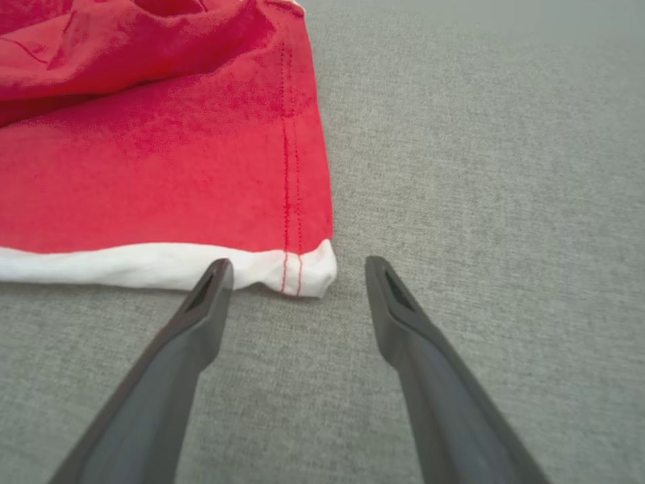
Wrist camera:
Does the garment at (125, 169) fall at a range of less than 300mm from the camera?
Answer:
Yes.
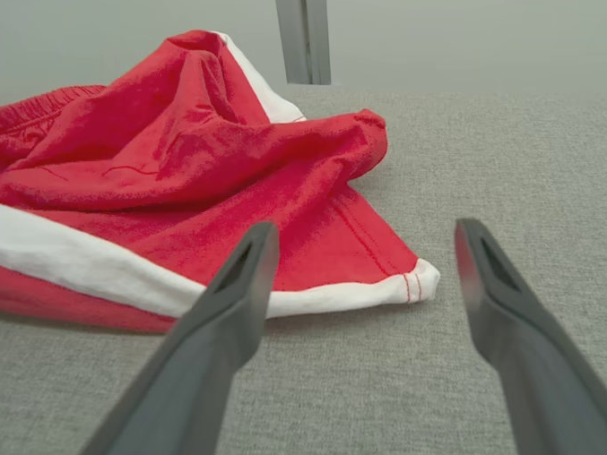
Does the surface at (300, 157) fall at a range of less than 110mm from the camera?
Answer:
No.
